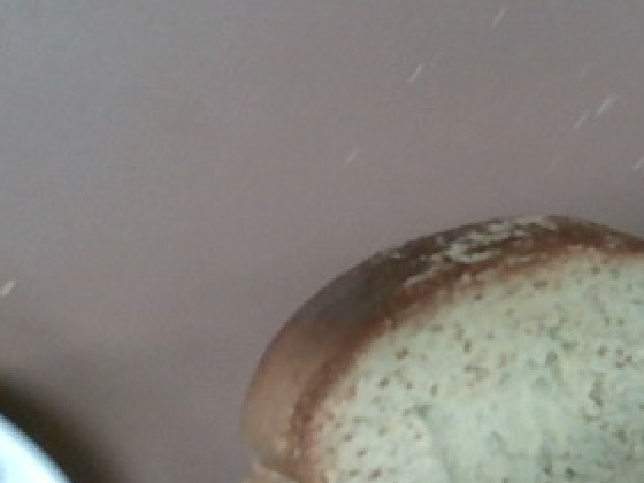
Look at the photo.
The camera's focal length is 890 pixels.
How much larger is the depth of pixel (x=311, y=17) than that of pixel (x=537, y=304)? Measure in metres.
0.156 m.
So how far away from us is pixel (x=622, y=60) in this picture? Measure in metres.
0.338 m.
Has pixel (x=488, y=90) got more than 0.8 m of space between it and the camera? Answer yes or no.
No.
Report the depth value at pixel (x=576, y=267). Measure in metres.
0.175 m.
